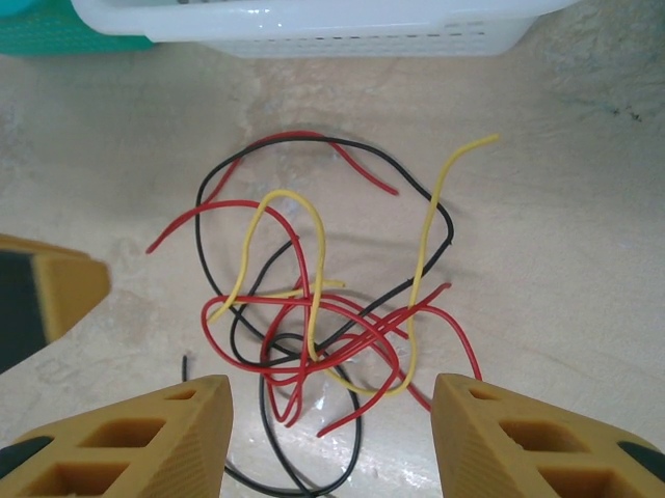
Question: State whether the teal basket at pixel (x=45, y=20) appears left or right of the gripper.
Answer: Left, as far as I can tell.

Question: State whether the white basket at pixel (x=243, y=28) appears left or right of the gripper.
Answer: Left, as far as I can tell.

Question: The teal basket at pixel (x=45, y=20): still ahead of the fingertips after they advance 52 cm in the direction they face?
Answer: Nope.

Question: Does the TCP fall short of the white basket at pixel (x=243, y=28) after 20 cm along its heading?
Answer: Nope.

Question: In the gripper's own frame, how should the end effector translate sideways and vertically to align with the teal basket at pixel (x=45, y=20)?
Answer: The sideways and vertical offset from the gripper's axis to the teal basket at pixel (x=45, y=20) is 17.9 cm to the left and 8.4 cm up.

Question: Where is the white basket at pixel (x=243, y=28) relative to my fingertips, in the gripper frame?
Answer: You'd move 4.0 cm to the left, 7.8 cm up and 13.3 cm forward.

